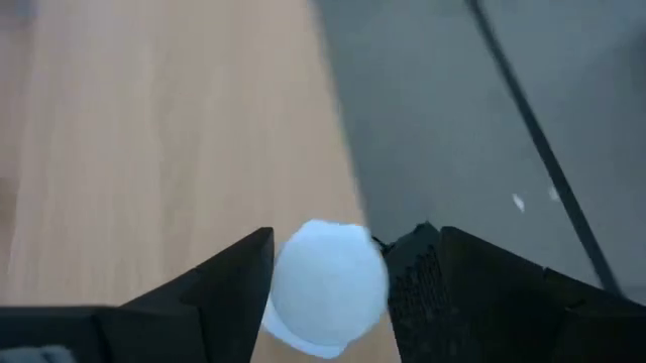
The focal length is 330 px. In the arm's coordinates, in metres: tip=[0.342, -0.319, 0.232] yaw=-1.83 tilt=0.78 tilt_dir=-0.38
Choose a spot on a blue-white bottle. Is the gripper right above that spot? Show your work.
Blue-white bottle: at (328, 287)
Where the gripper would land: (352, 243)
Error right in the image: about -0.009 m
Error up in the image: about -0.015 m
Image right, in the arm's axes = (cos(yaw), sin(yaw)) = (cos(-1.83), sin(-1.83)) = (-0.256, -0.967)
Image up, in the arm's axes = (-sin(yaw), cos(yaw)) = (0.967, -0.256)
Move = error right * image right + error up * image up = -0.009 * (-0.256, -0.967) + (-0.015) * (0.967, -0.256) = (-0.012, 0.013) m
New position = tip + move = (0.342, -0.319) + (-0.012, 0.013) = (0.330, -0.306) m
Distance to move = sqrt((-0.012)^2 + 0.013^2) = 0.018 m
Lined up (within 0.02 m)? 0.018 < 0.02, so yes
